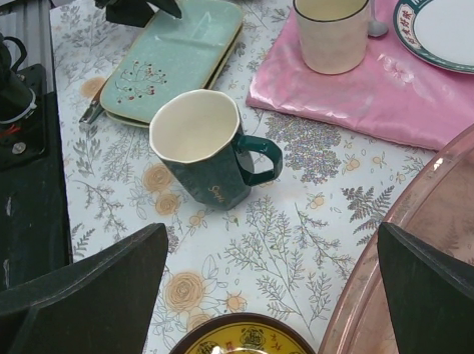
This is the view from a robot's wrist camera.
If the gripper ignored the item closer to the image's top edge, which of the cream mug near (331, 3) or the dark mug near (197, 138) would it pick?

the dark mug

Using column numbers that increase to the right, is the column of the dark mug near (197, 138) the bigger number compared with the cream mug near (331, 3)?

no

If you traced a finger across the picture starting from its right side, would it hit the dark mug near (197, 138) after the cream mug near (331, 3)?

yes

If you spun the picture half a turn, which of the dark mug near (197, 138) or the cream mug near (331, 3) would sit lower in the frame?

the cream mug

